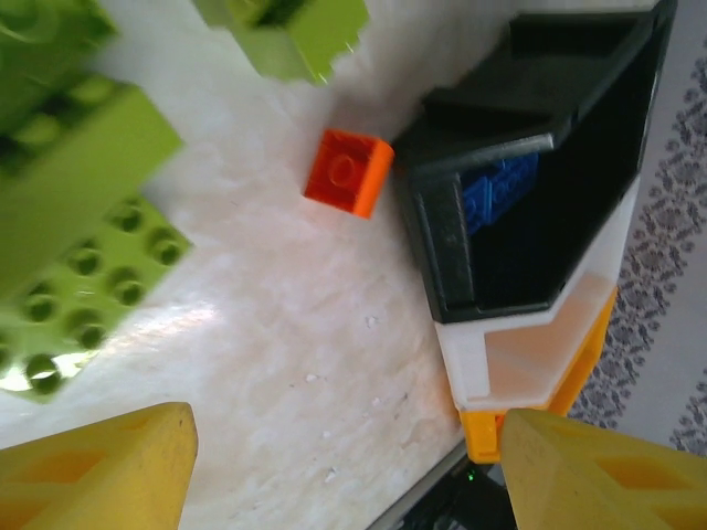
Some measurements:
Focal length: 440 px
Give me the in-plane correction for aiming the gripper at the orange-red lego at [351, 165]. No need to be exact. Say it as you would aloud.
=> Right zero centimetres, then up three centimetres.
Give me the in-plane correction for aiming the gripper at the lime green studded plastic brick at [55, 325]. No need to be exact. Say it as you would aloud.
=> Left eight centimetres, then up one centimetre.
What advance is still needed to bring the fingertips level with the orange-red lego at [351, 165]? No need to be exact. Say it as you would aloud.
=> Eleven centimetres.
